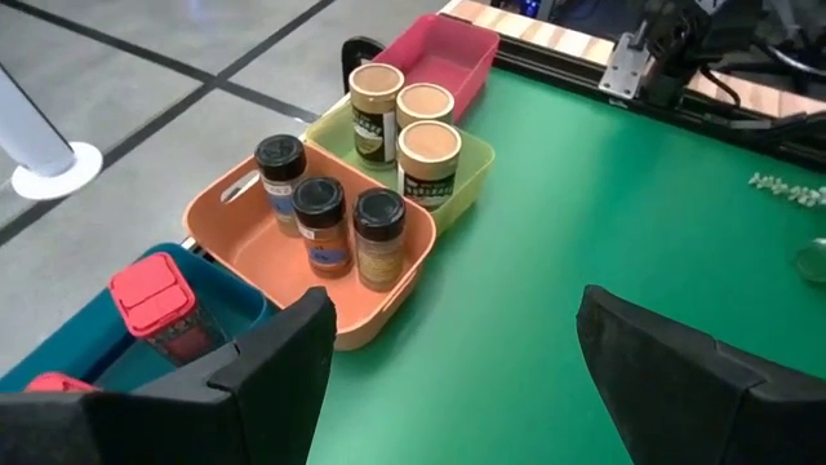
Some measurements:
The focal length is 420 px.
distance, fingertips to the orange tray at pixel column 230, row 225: 371mm
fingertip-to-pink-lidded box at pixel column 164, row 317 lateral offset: left: 198mm
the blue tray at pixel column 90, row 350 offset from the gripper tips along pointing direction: 191mm
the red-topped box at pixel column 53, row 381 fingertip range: 315mm
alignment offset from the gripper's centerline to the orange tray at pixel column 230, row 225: left: 200mm, down: 78mm
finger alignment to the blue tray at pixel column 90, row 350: left: 280mm, down: 149mm
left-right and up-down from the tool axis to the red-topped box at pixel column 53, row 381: left: 255mm, down: 131mm
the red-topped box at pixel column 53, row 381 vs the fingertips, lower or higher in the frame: lower
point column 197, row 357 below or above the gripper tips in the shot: below
